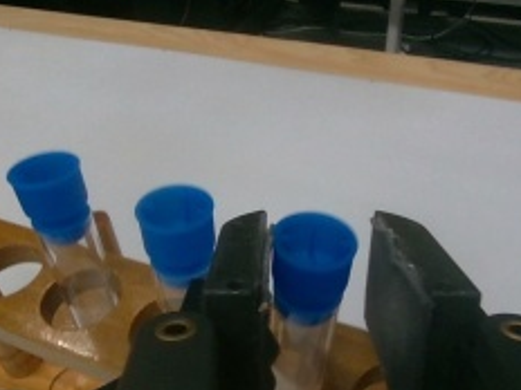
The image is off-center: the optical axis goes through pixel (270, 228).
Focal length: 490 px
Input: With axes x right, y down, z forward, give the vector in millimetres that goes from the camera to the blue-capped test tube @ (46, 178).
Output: (-54, -12, 117)
